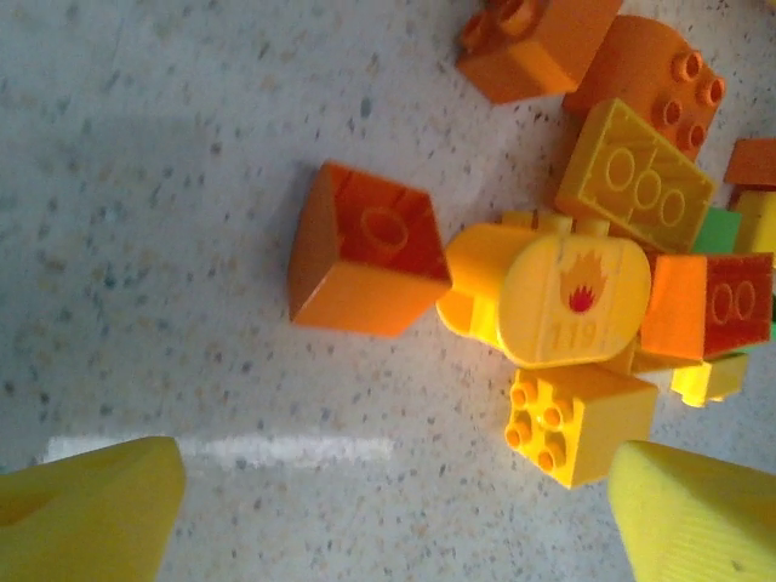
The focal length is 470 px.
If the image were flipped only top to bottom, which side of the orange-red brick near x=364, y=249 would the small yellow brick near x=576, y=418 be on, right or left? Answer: Right.
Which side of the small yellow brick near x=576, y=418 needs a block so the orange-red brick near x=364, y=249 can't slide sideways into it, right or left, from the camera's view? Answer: Left.
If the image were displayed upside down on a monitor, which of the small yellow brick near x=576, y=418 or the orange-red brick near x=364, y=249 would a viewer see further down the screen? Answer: The orange-red brick.
